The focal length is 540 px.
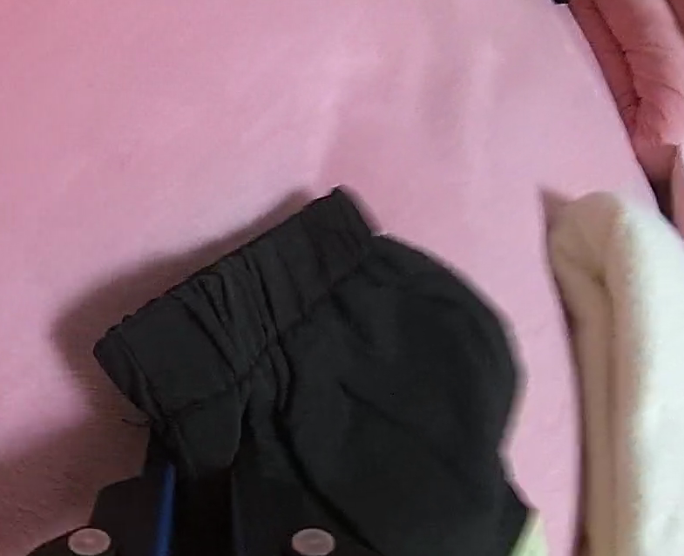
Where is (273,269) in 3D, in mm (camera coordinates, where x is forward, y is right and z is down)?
(148, -19, -2)

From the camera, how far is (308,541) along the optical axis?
0.08 m

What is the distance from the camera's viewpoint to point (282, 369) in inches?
5.62

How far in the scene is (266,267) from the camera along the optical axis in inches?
5.78

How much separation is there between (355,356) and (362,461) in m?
0.03

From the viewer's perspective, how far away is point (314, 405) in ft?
0.47

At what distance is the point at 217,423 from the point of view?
122 millimetres

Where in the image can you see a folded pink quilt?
(681,30)

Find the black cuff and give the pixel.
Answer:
(290,351)

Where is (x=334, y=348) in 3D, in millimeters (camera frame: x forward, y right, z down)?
(155, -2, 20)

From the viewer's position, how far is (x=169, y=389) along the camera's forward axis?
120 millimetres

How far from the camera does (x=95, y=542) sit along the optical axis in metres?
0.07

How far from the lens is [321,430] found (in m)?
0.14
